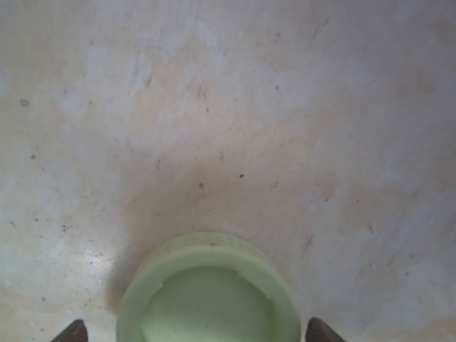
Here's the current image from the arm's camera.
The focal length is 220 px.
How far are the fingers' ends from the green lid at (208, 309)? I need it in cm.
It measures 0.8 centimeters.
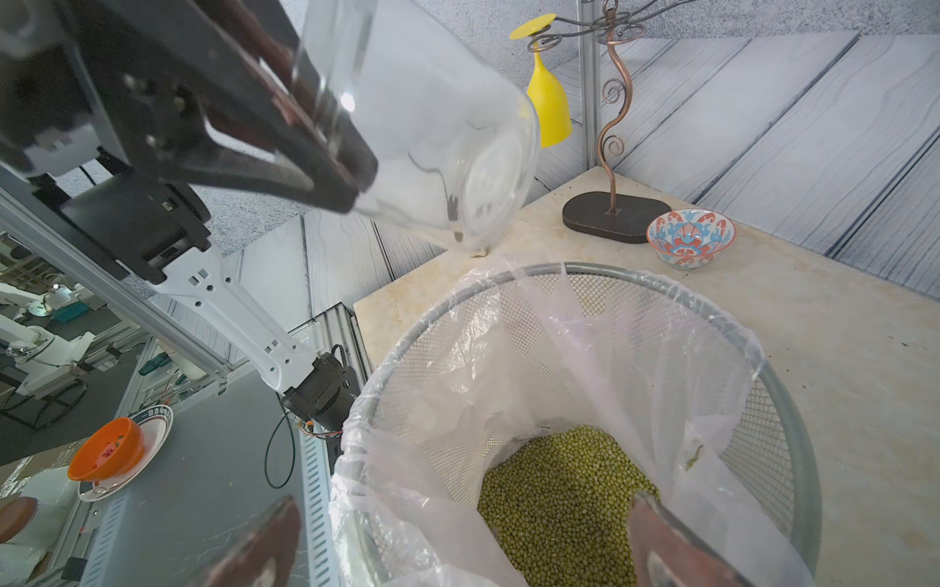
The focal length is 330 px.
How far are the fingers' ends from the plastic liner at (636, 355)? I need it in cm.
It measures 20.3 centimeters.
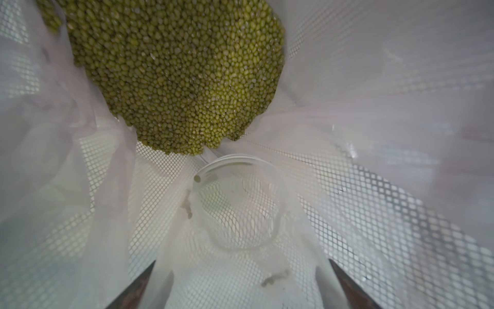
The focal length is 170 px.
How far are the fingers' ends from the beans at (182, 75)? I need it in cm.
It measures 15.9 centimeters.
